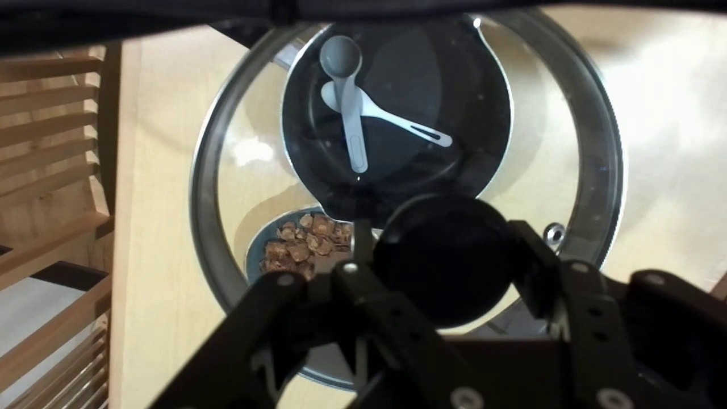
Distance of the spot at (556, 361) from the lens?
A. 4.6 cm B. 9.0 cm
B
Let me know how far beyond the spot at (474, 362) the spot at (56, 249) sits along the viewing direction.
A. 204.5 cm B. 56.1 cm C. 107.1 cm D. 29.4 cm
B
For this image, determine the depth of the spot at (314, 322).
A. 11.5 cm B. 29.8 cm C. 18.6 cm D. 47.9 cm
A
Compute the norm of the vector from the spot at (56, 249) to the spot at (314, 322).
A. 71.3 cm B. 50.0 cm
A
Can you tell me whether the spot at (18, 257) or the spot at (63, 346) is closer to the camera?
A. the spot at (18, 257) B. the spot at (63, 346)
A
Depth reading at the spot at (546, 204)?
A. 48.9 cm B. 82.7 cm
A
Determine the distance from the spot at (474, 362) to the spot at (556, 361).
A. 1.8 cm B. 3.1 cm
A
